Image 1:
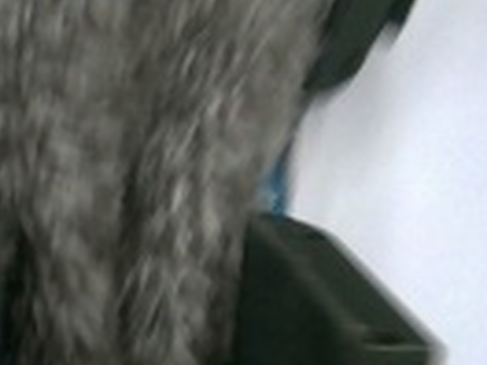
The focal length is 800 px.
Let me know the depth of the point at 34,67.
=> around 11.3 cm
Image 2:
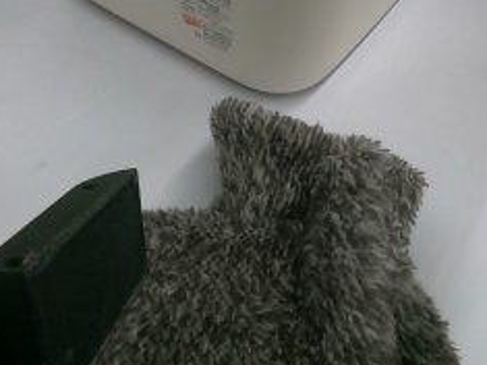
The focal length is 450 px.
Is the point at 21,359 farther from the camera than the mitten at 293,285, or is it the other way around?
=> the mitten at 293,285
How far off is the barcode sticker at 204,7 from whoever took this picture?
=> around 18.6 cm
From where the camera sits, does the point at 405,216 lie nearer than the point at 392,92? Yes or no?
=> yes
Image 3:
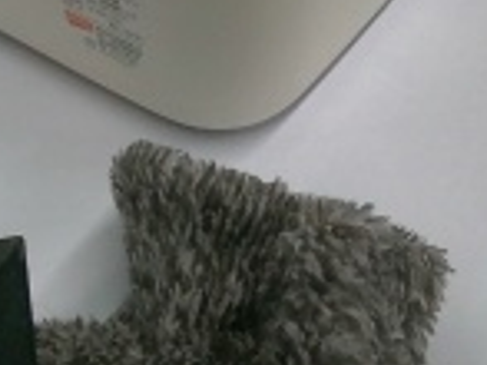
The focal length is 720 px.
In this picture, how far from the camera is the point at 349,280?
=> around 11.2 cm
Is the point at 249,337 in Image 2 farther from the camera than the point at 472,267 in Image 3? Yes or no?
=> no
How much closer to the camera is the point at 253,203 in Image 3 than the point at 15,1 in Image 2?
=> 10.3 cm
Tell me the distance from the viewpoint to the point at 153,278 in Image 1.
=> around 9.8 cm
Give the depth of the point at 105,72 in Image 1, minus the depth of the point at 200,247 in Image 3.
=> -3.8 cm
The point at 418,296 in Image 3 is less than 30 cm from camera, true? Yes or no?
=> yes
